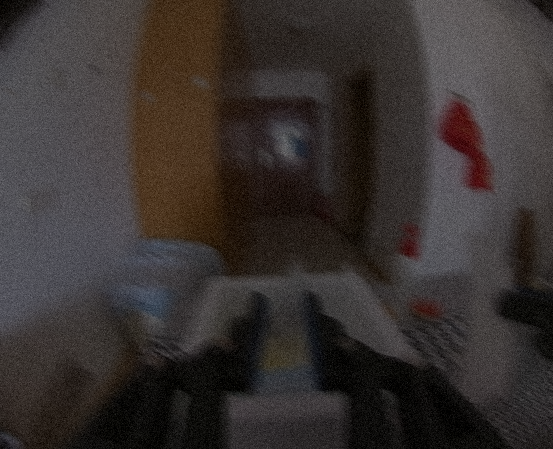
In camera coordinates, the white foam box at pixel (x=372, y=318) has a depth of 18 centimetres.
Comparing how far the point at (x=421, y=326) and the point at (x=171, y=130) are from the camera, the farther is the point at (x=171, y=130).
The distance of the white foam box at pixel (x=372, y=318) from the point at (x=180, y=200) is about 133 centimetres.
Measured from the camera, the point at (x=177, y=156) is 123 centimetres away.
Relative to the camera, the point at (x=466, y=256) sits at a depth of 133 centimetres.
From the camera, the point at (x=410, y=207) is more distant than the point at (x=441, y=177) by 24 centimetres.
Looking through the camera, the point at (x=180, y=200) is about 131 centimetres away.
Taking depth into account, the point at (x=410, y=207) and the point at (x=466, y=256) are 67 centimetres apart.
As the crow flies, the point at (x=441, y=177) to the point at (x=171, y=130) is 169 centimetres.
